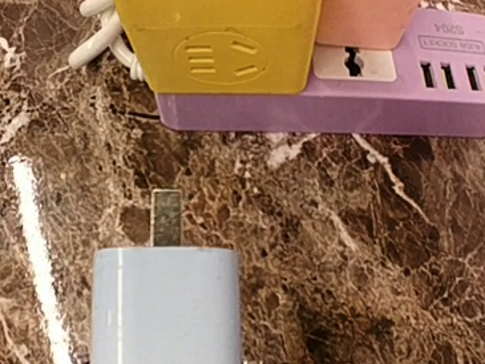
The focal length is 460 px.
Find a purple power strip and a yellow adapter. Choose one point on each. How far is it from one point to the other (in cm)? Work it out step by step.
Purple power strip: pixel (455, 87), depth: about 16.1 cm
Yellow adapter: pixel (218, 0), depth: about 11.7 cm
Gap in the image plane: about 10.1 cm
Depth gap = 16.1 - 11.7 = 4.4 cm
Total distance = sqrt(gap in the image plane^2 + depth gap^2) = sqrt(10.1^2 + 4.4^2) = 11.0 cm
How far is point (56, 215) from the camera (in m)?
0.187
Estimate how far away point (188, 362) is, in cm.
7.0
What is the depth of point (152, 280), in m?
0.074
